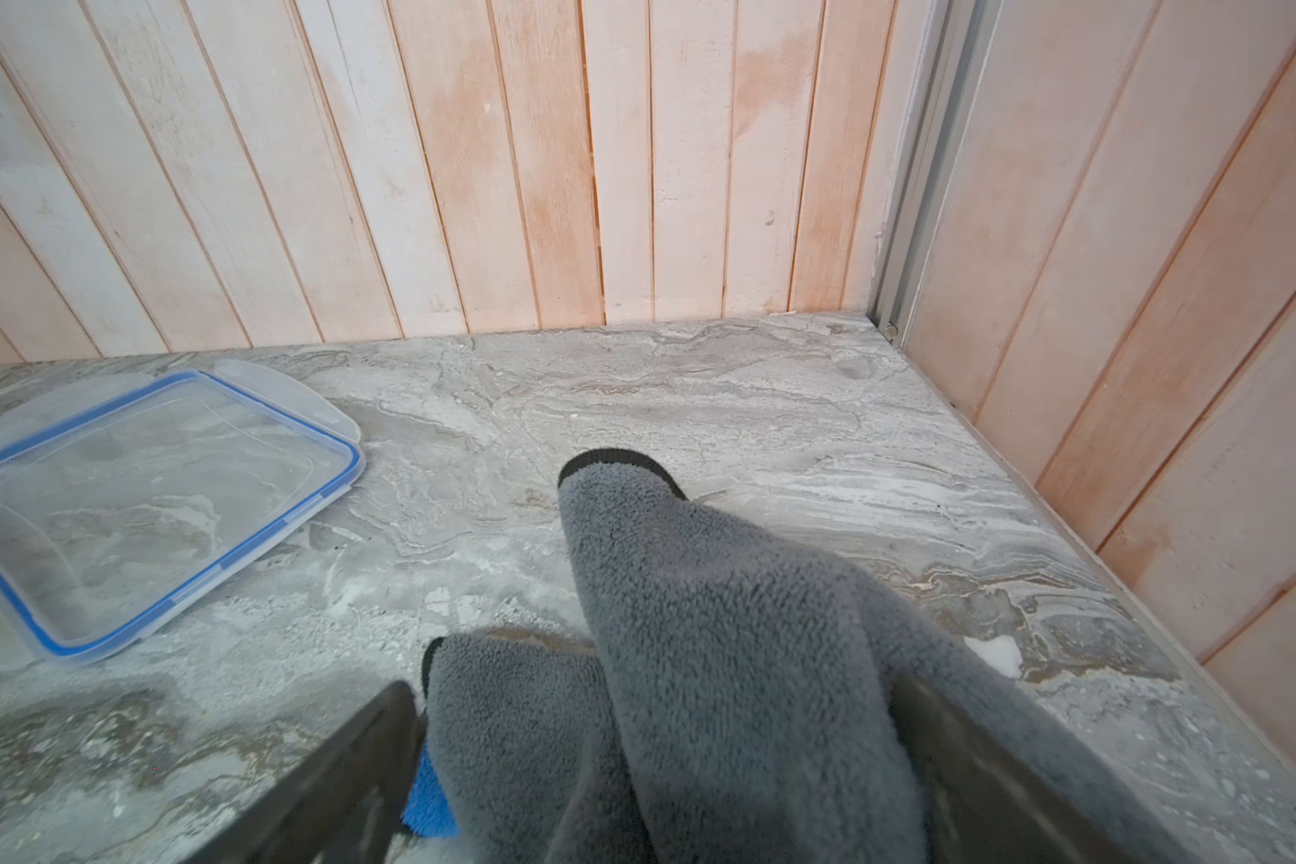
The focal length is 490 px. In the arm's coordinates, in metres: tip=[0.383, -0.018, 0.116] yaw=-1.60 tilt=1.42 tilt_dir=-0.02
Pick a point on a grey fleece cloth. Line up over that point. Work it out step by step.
Grey fleece cloth: at (747, 642)
Spot straight below the gripper: below the picture
Error right in the picture ≈ 0.016 m
Error up in the picture ≈ 0.000 m
Picture right, in the arm's axes = (cos(yaw), sin(yaw)) = (cos(-1.60), sin(-1.60)) = (-0.029, -1.000)
Picture up, in the arm's axes = (-sin(yaw), cos(yaw)) = (1.000, -0.029)
Move = error right × picture right + error up × picture up = 0.016 × (-0.029, -1.000) + 0.000 × (1.000, -0.029) = (0.000, -0.016) m
Target = tip + move = (0.383, -0.018) + (0.000, -0.016) = (0.383, -0.034) m
Distance to move = √(0.000² + (-0.016)²) = 0.016 m
Lined up already (within 0.02 m)? 0.016 < 0.02, so yes
